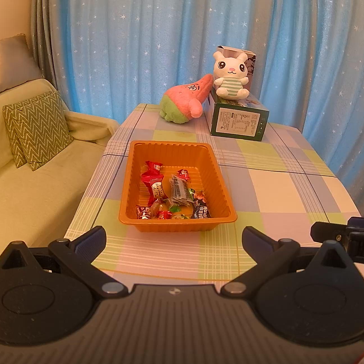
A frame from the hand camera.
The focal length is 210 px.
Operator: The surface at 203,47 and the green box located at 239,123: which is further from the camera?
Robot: surface at 203,47
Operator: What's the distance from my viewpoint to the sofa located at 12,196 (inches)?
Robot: 31.6
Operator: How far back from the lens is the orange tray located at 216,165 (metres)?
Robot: 0.494
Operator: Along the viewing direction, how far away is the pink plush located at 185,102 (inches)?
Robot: 28.2
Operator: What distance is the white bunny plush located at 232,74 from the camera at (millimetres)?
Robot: 634
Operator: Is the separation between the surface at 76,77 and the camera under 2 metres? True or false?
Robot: true
